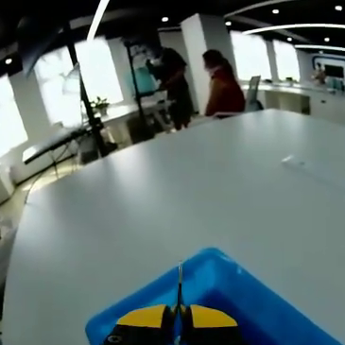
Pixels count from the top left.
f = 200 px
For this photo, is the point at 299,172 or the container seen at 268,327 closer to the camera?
container seen at 268,327
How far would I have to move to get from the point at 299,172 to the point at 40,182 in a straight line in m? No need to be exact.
4.1
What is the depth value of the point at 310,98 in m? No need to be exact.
2.0
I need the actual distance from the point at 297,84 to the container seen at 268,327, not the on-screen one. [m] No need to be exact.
5.4
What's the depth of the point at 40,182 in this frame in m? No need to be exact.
3.3
